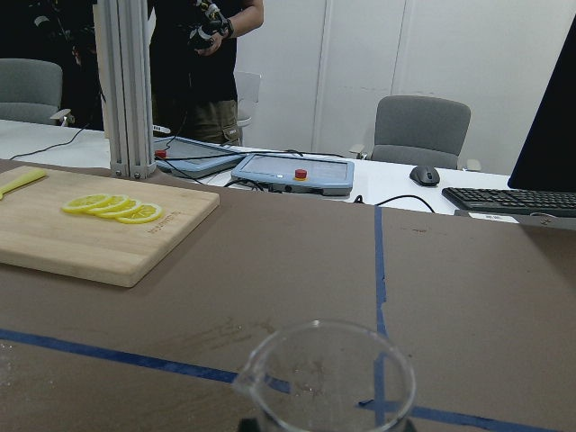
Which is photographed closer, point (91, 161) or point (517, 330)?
point (517, 330)

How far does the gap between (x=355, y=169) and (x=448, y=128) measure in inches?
39.77

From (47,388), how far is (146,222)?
0.24 m

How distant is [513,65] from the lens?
2247 mm

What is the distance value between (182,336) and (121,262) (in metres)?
0.11

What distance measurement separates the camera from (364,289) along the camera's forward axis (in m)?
0.43

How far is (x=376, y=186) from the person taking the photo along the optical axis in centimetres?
107.3

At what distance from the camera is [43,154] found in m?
1.13

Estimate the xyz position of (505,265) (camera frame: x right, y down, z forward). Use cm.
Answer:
(25.8, 6.1, 49.7)

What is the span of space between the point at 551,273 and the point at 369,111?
206.7cm

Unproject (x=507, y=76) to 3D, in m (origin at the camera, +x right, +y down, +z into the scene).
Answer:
(1.191, -0.758, 2.270)

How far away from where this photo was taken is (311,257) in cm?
48.2

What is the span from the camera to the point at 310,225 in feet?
1.85

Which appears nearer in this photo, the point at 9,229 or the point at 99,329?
the point at 99,329

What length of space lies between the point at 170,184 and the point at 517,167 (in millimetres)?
549

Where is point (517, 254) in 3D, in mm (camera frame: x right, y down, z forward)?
(291, 50, 528)

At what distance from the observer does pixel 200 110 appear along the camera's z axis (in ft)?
5.33

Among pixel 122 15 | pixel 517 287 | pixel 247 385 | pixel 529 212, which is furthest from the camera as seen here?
pixel 529 212

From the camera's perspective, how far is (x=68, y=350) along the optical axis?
31.7 centimetres

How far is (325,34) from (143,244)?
216.0cm

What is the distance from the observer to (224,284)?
0.42 meters

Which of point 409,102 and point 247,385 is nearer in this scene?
point 247,385

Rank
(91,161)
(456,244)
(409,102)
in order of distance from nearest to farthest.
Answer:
1. (456,244)
2. (91,161)
3. (409,102)
